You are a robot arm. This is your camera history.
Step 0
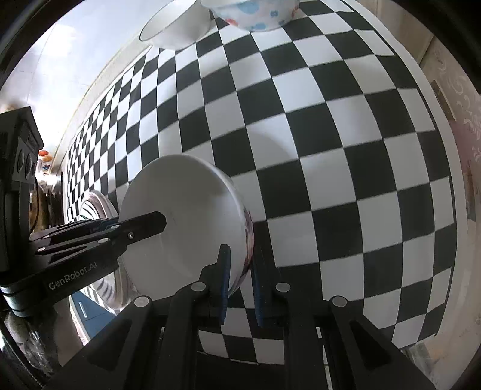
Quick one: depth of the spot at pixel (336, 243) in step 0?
Estimated at 125 millimetres.
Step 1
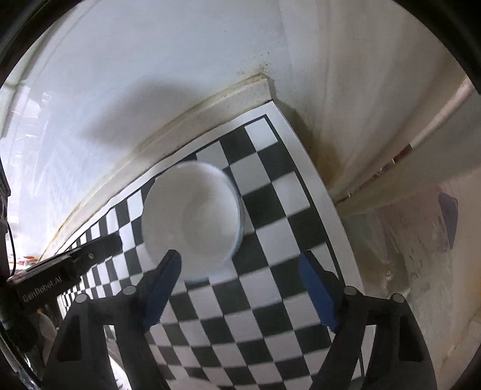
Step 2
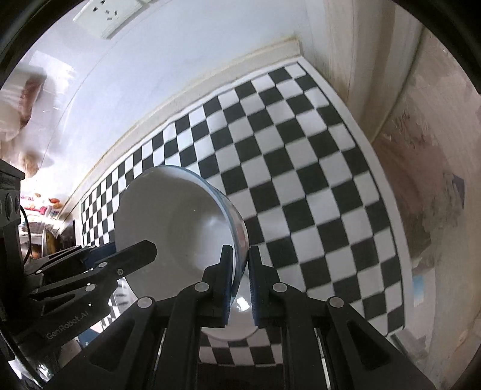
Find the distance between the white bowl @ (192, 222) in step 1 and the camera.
Looks like 173 millimetres.
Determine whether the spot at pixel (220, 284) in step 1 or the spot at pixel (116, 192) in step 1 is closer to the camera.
The spot at pixel (220, 284) in step 1 sits closer.
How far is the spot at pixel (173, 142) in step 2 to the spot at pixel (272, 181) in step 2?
Roughly 226 millimetres in a straight line.
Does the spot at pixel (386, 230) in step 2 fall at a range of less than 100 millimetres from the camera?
no
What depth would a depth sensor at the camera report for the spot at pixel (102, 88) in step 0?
It's 293 millimetres away.
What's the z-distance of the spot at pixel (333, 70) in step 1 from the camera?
Around 107 millimetres.
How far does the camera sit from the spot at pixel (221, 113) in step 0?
Roughly 167 millimetres.
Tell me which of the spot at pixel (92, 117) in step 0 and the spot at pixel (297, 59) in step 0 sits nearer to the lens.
Pretty sure it's the spot at pixel (297, 59) in step 0.
